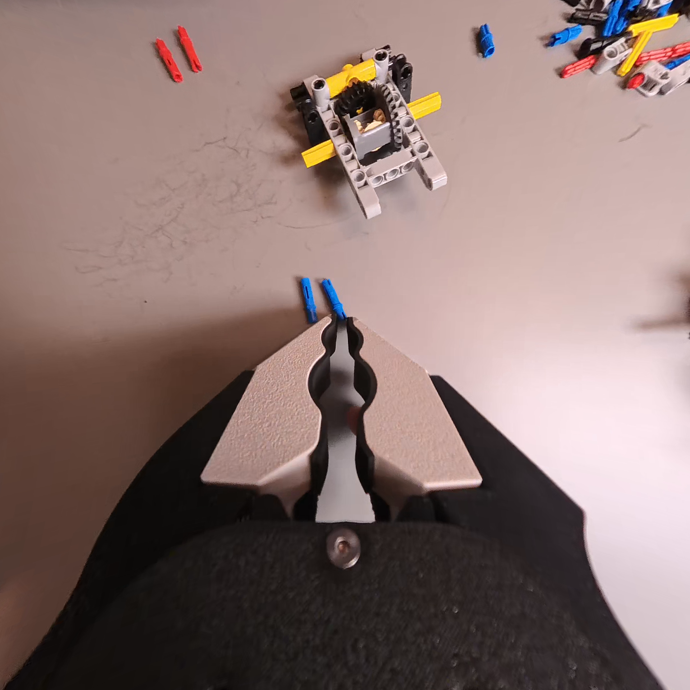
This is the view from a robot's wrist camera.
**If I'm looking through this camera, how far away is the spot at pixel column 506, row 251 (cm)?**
15.4 centimetres

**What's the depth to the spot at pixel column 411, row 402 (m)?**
0.084 metres

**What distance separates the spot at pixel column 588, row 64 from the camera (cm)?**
14.9 centimetres

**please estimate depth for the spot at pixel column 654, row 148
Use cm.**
15.0 centimetres

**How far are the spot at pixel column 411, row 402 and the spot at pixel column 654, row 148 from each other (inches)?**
7.7 inches

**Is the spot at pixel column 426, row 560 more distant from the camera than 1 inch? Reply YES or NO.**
YES

